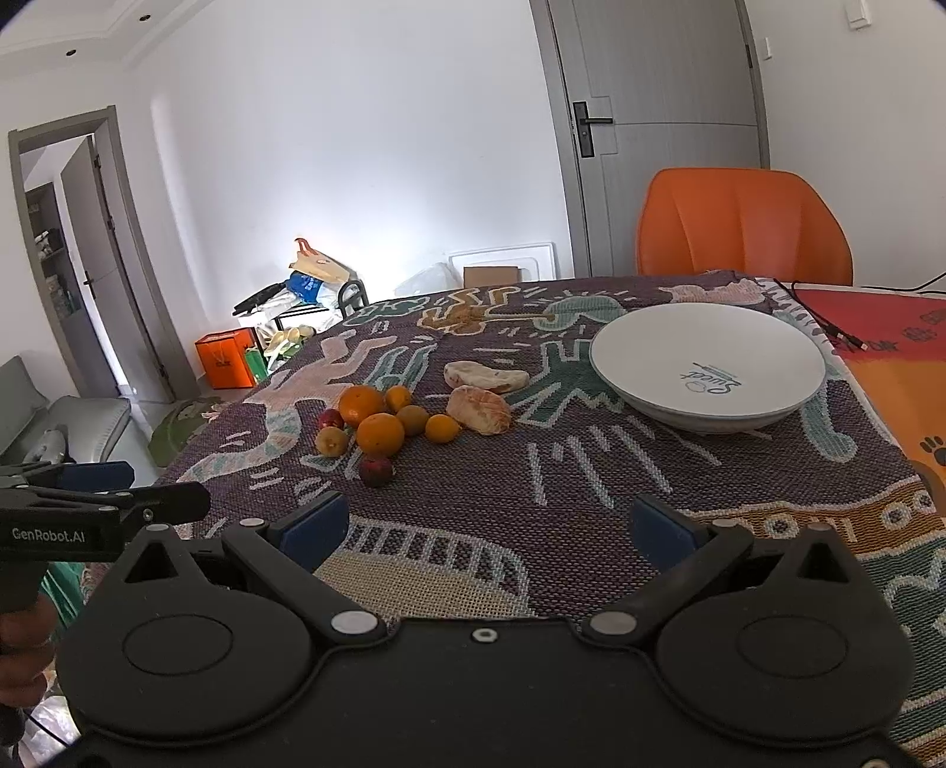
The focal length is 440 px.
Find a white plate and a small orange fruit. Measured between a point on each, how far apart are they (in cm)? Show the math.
White plate: at (704, 366), depth ≈ 36.8 cm
Small orange fruit: at (379, 436), depth ≈ 33.6 cm
Difference in the image plane ≈ 28.8 cm
Depth difference = 36.8 − 33.6 = 3.2 cm
Total distance = √(difference in the image plane² + depth difference²) = √(28.8² + 3.2²) = 29.0 cm
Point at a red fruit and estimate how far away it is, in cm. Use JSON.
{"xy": [376, 470], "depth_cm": 31.2}
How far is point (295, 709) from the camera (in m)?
0.038
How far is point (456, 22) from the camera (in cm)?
134.0
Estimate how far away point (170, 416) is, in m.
2.318
